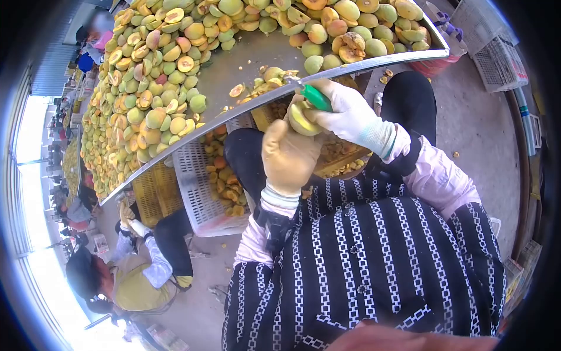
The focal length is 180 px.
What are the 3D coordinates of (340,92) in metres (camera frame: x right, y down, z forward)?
(0.078, -0.108, 0.207)

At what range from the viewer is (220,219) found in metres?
0.898

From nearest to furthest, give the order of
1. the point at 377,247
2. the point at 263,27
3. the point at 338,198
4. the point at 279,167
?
1. the point at 377,247
2. the point at 279,167
3. the point at 338,198
4. the point at 263,27

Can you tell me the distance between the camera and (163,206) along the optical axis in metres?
0.850

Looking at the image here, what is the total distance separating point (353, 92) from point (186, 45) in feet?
1.802

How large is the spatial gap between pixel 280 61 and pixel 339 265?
1.590 feet

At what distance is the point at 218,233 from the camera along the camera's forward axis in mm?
706

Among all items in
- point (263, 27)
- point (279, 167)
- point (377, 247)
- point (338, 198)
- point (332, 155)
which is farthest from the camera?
point (332, 155)

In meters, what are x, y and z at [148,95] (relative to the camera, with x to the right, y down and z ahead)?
(-0.434, -0.266, 0.431)

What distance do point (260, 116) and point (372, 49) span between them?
42.9cm

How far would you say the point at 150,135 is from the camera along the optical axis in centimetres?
48.2

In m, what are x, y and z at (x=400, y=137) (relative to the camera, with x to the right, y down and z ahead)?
(0.159, -0.051, 0.198)

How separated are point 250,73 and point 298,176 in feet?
1.177

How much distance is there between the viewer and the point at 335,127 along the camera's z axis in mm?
226

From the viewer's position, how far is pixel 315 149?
0.989 feet

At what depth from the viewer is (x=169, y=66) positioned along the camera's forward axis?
1.453ft

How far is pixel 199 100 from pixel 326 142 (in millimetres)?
499

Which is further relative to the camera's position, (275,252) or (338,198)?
(338,198)

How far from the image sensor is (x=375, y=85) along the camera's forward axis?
694 millimetres

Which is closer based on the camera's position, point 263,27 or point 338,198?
point 338,198

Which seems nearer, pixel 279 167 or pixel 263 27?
pixel 279 167

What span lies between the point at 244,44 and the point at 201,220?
2.505 ft

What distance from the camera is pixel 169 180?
949 mm
